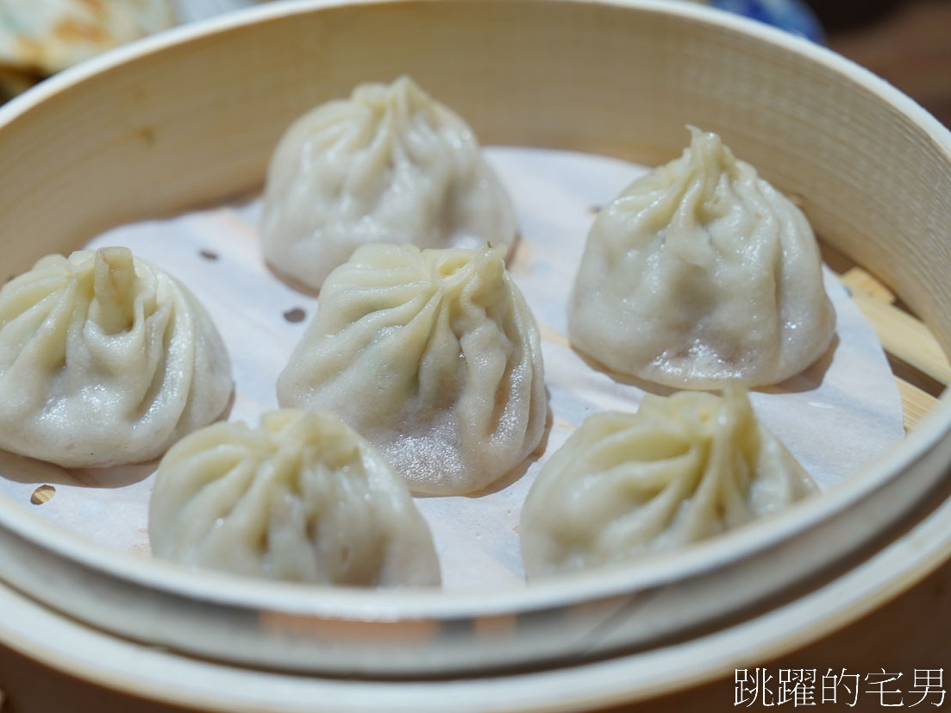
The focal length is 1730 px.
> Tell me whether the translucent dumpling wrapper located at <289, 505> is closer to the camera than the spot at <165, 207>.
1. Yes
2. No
1.
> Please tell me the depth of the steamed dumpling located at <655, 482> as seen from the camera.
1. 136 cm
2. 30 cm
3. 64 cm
2.
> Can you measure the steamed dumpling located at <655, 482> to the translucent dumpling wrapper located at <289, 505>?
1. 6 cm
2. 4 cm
1.
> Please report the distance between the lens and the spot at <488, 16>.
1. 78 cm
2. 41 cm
2.
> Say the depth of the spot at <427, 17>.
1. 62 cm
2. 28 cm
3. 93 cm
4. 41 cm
4.
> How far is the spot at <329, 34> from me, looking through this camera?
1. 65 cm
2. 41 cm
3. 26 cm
2.
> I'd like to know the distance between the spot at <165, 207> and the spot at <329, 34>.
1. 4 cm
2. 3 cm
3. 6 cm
3.
